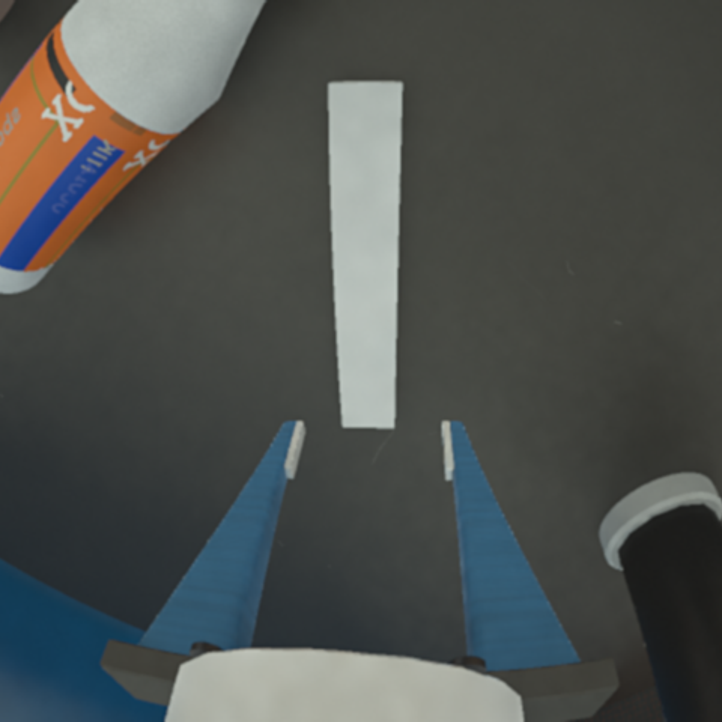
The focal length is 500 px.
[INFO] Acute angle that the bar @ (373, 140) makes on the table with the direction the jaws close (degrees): 88°
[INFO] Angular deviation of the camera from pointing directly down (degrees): 35°
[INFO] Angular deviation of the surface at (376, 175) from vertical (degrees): 90°
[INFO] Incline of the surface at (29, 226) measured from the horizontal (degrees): 36°
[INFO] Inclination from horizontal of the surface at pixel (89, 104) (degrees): 15°
